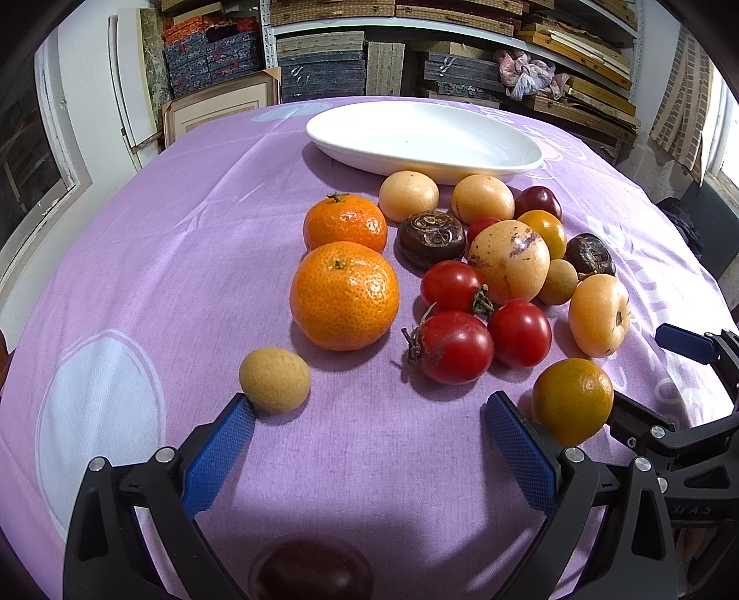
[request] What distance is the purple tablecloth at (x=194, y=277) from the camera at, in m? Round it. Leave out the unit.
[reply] 0.16
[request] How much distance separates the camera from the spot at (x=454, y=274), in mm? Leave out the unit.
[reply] 124
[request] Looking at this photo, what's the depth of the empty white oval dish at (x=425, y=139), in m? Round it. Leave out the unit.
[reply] 0.29
